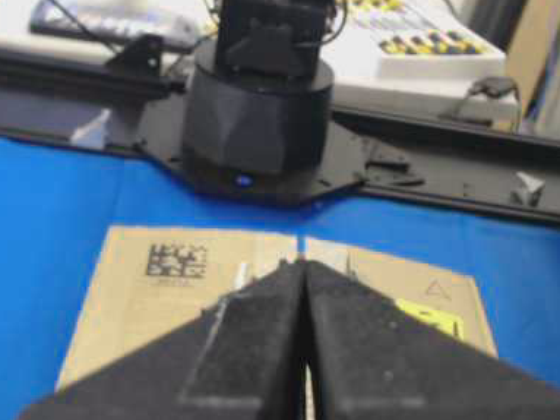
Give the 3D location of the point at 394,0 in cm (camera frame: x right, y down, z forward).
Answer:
(17.7, -32.5, 148.7)

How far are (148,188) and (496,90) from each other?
0.609 metres

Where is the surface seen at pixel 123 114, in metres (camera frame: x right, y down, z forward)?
(-0.153, -0.093, 0.939)

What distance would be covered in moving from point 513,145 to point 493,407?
36.95 inches

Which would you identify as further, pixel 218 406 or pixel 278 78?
pixel 278 78

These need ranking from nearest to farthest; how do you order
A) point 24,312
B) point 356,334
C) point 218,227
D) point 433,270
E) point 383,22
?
point 356,334 < point 433,270 < point 24,312 < point 218,227 < point 383,22

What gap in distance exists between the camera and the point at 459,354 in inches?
4.37

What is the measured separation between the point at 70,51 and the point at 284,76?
379mm

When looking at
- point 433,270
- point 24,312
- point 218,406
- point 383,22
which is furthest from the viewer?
point 383,22

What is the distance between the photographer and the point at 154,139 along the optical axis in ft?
2.836

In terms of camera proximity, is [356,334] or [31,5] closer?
[356,334]

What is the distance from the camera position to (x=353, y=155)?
897mm

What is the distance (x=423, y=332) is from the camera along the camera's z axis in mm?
120

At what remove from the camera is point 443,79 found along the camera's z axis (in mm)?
1267

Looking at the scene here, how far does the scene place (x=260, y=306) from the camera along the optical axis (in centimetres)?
13.1

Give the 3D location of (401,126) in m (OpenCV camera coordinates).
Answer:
(0.128, -0.088, 1.005)

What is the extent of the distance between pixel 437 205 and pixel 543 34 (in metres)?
1.819

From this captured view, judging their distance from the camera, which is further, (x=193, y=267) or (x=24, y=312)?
(x=24, y=312)

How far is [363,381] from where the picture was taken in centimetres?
9.8

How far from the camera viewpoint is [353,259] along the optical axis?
1.744 ft

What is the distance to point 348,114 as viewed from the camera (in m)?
1.005

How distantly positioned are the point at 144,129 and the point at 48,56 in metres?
0.244

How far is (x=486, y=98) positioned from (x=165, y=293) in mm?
855
